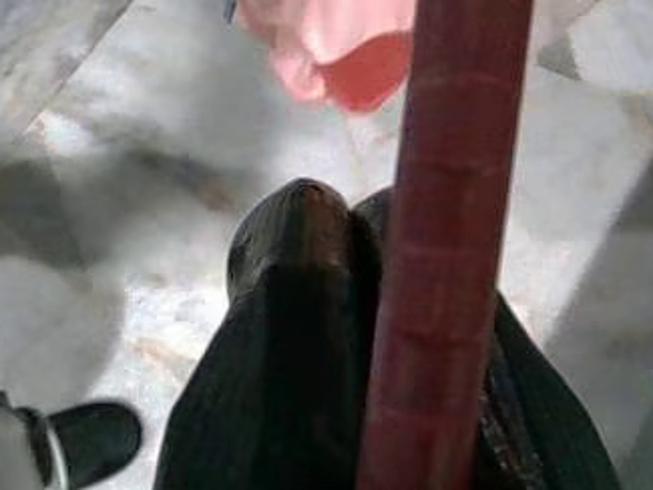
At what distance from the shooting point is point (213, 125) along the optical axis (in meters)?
0.776

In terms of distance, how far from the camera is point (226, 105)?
78.2cm

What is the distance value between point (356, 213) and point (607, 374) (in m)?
0.770

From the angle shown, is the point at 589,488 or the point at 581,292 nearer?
the point at 589,488

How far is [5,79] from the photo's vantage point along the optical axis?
0.753 metres

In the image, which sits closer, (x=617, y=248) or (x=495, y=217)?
(x=495, y=217)

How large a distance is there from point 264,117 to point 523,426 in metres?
0.738

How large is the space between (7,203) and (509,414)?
0.732 meters

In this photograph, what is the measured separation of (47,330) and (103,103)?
0.719 feet

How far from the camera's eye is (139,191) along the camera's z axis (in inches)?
29.50

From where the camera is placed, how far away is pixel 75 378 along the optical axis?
27.82 inches

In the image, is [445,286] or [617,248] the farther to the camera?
[617,248]

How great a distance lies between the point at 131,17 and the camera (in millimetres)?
787

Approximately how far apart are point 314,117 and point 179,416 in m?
0.741

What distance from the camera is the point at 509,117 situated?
0.192 ft

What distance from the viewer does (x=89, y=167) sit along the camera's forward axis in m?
0.747

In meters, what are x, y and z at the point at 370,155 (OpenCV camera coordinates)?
(0.043, -0.088, 0.798)

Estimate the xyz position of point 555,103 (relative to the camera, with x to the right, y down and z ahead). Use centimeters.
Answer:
(24.1, -15.0, 85.8)

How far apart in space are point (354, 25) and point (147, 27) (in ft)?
1.516

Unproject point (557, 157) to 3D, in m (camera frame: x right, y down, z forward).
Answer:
(0.237, -0.091, 0.844)

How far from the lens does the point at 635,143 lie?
866 mm
